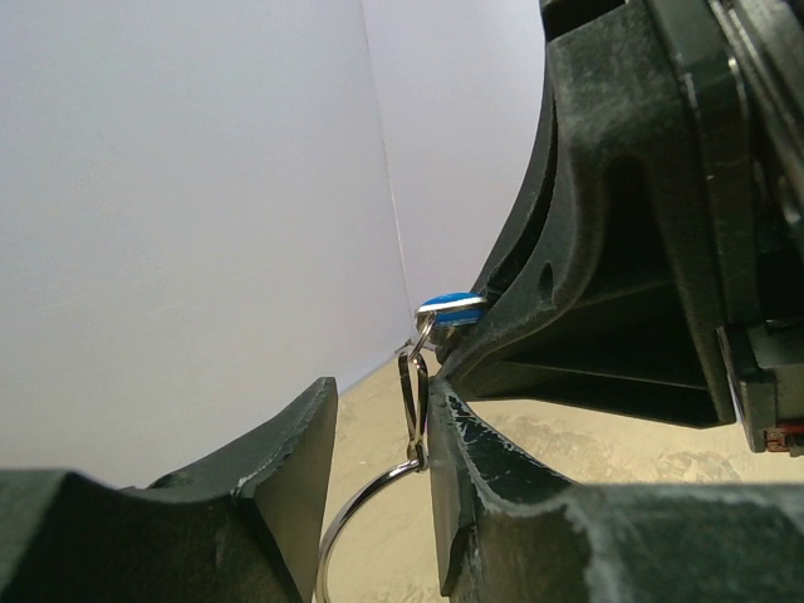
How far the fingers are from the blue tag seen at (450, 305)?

Approximately 3.3 cm.

